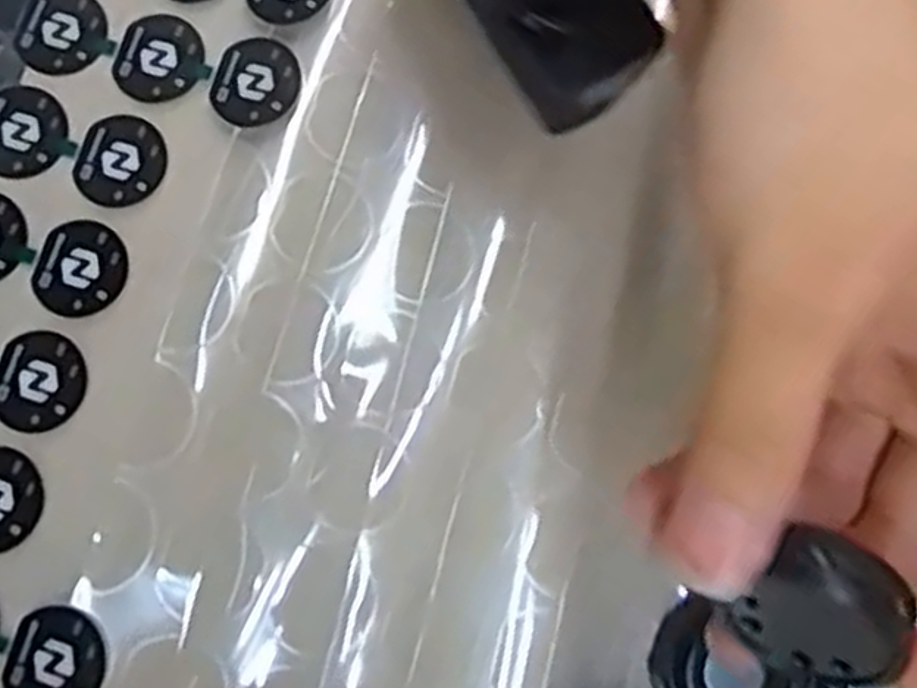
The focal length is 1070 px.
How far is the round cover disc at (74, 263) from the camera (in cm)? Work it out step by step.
Edges: (80, 220), (80, 317)
True size ~ 2.4 cm
Size in pixels = 317 - 220 = 97 px
Depth = focal length * true size / size in pixels = 1070 * 2.4 / 97 = 26.5 cm
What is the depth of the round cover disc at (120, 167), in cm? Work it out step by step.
Edges: (75, 161), (167, 161)
True size ~ 2.4 cm
Size in pixels = 167 - 75 = 92 px
Depth = focal length * true size / size in pixels = 1070 * 2.4 / 92 = 27.9 cm
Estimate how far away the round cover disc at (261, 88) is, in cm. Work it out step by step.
Edges: (211, 84), (302, 84)
True size ~ 2.4 cm
Size in pixels = 302 - 211 = 91 px
Depth = focal length * true size / size in pixels = 1070 * 2.4 / 91 = 28.2 cm
